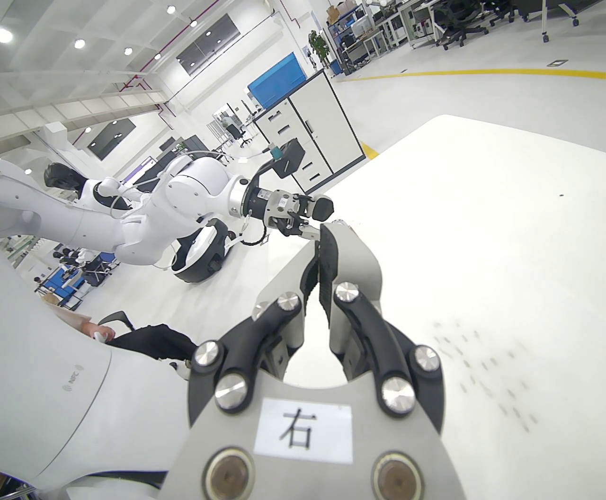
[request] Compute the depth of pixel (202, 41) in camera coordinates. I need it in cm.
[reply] 546.5 cm.
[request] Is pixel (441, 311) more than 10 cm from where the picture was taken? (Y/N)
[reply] Y.
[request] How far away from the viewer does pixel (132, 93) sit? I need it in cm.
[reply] 538.7 cm.
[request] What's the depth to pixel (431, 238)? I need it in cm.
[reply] 35.9 cm.
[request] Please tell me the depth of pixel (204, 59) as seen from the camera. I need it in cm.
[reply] 567.6 cm.
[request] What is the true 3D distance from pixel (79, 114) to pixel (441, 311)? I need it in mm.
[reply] 7027 mm.
